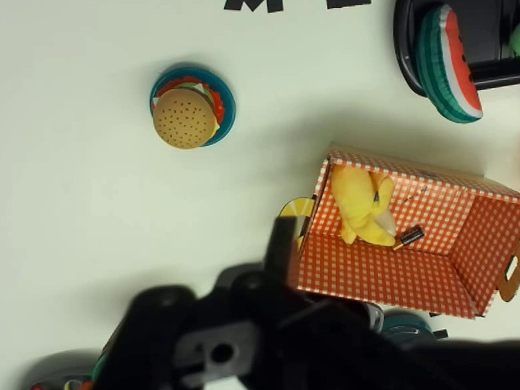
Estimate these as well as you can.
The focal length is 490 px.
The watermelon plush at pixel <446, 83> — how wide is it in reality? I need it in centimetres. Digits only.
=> 5.1
